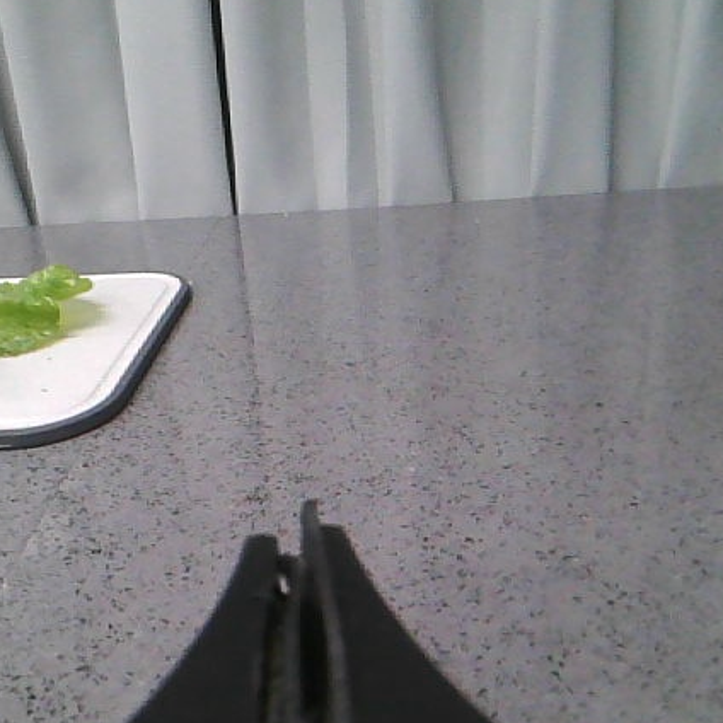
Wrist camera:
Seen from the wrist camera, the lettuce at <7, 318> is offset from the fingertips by 0.166m to the left.
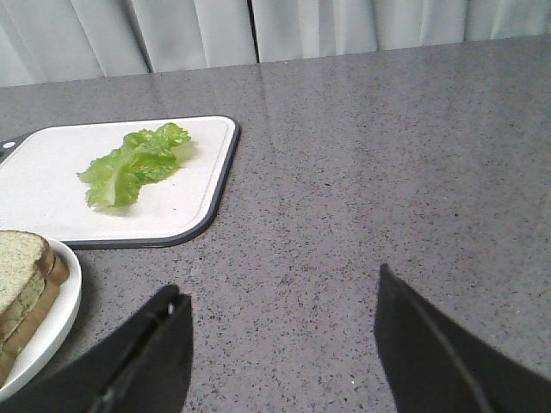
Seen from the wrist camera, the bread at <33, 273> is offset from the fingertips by 0.192m to the left.
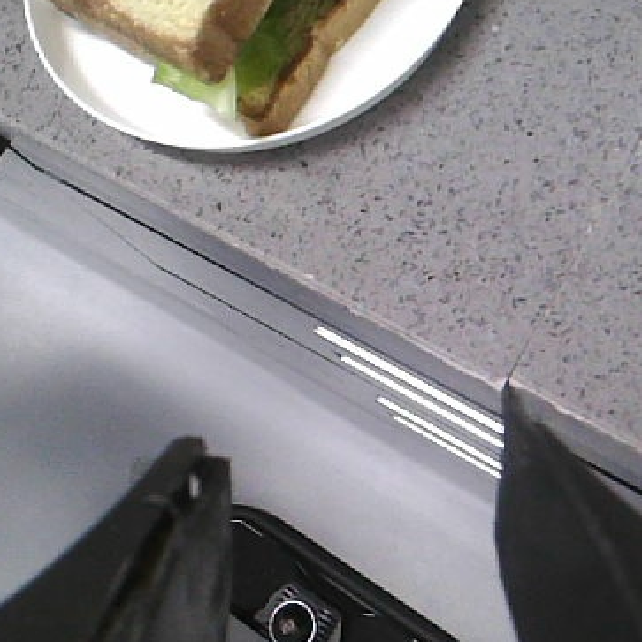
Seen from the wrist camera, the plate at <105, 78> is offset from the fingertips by 0.096m to the left.
